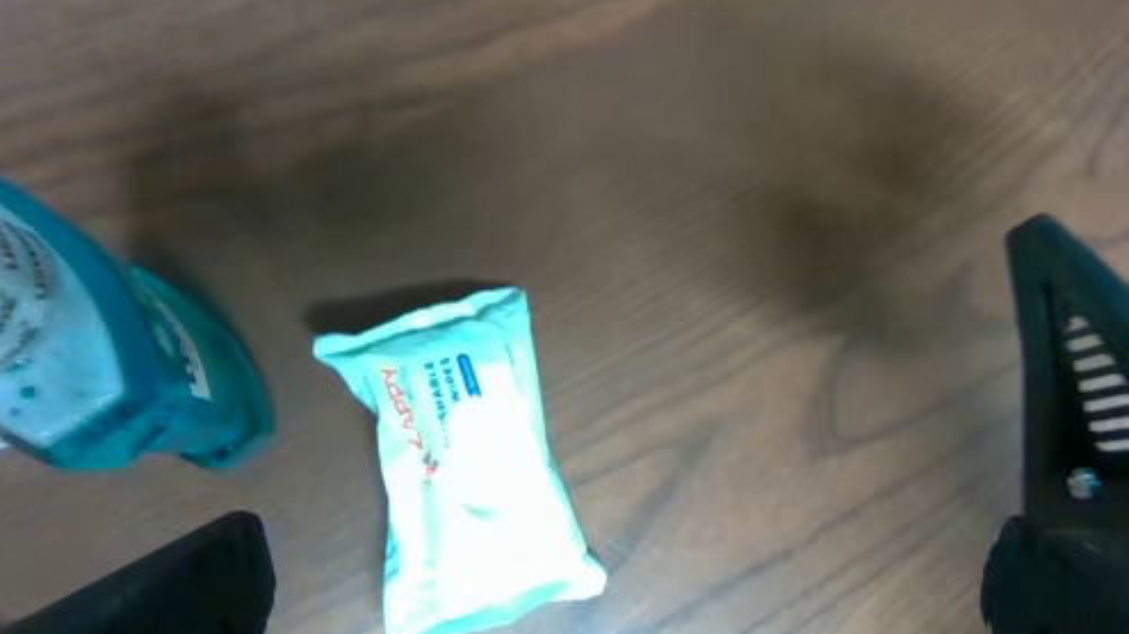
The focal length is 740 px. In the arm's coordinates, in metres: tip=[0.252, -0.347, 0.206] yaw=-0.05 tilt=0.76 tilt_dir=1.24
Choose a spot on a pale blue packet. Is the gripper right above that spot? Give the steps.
Pale blue packet: at (489, 557)
Going straight down, the gripper lands at: (490, 517)
Error right in the image ≈ 0.001 m
Error up in the image ≈ -0.014 m
Image right, in the arm's axes = (cos(yaw), sin(yaw)) = (cos(-0.05), sin(-0.05)) = (0.999, -0.050)
Image up, in the arm's axes = (-sin(yaw), cos(yaw)) = (0.050, 0.999)
Move = error right × image right + error up × image up = 0.001 × (0.999, -0.050) + (-0.014) × (0.050, 0.999) = (0.000, -0.014) m
Goal = tip + move = (0.252, -0.347) + (0.000, -0.014) = (0.252, -0.361) m
Length of the move = √(0.000² + (-0.014)²) = 0.014 m
Lined up (within 0.02 m)? 0.014 < 0.02, so yes
